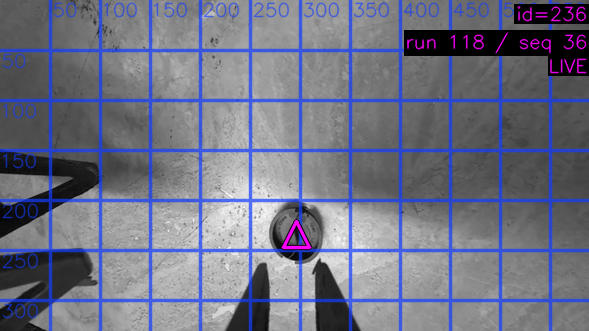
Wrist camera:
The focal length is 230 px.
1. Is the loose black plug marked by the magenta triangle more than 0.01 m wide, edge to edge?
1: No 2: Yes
2
